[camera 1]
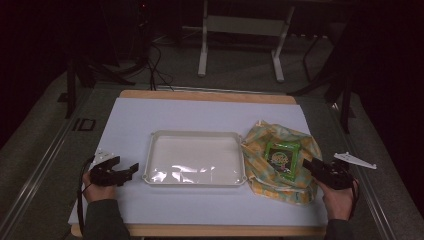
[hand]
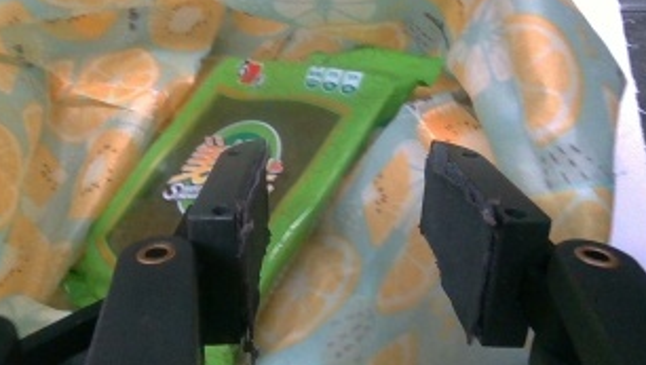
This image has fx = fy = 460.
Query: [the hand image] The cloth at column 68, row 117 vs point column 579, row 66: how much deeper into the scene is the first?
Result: approx. 12.2 centimetres
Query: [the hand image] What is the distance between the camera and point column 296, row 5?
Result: approx. 20.4 centimetres
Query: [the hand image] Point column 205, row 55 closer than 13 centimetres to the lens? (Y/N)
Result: N
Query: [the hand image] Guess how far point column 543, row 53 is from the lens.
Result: approx. 12.3 centimetres
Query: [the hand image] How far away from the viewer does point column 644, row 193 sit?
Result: approx. 19.4 centimetres
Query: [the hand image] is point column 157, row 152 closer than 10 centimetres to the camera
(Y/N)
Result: N
